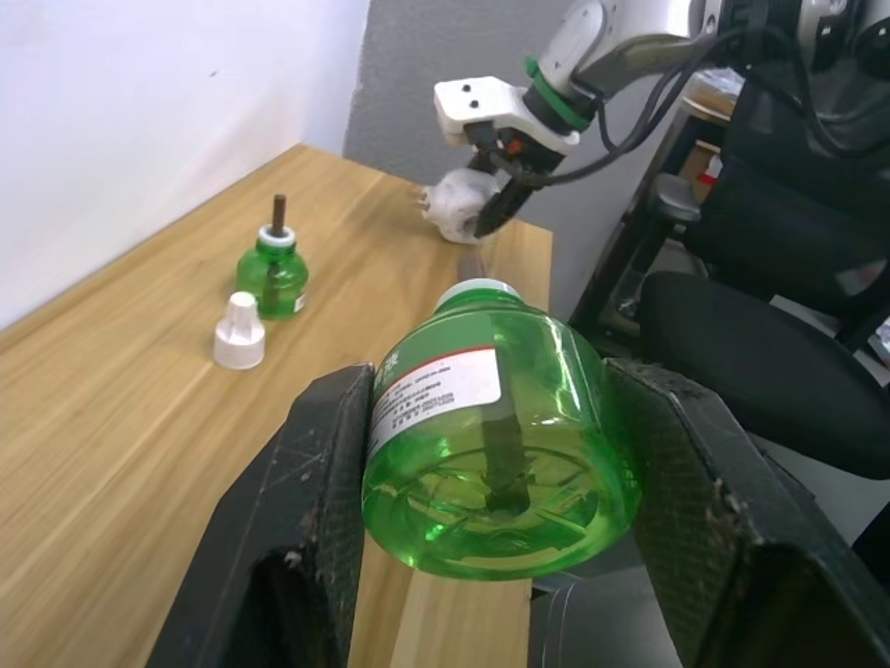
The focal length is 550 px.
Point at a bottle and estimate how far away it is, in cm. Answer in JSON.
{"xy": [495, 479], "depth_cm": 7.9}
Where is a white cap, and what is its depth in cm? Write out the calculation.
Location: (239, 344)
Opposite edges: (239, 292), (239, 369)
Apparent span = 369 - 292 = 77 px
Real span ≈ 4.4 cm
Distance = focal length * real span / apparent span = 550 * 4.4 / 77 = 31.4 cm
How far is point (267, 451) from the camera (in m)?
0.069
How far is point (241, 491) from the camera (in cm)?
6.4
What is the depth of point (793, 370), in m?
0.898
